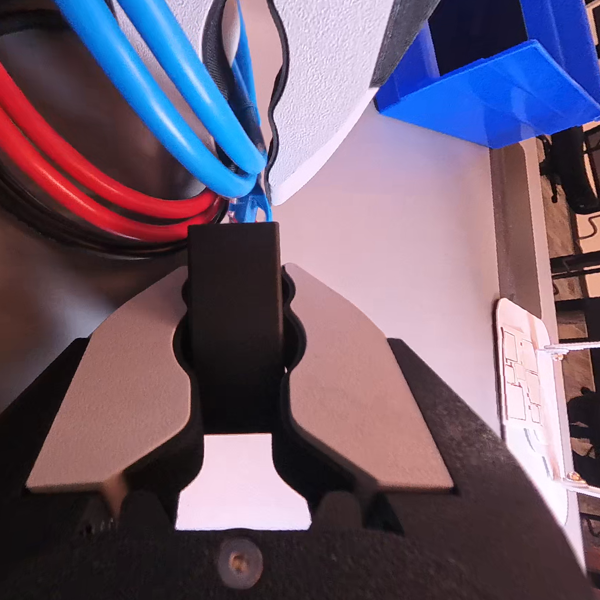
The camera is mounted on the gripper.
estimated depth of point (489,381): 39.4 centimeters
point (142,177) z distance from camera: 15.7 centimeters
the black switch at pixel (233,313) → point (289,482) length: 3.9 centimeters
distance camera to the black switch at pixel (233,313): 9.3 centimeters
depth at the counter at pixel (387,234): 29.8 centimeters
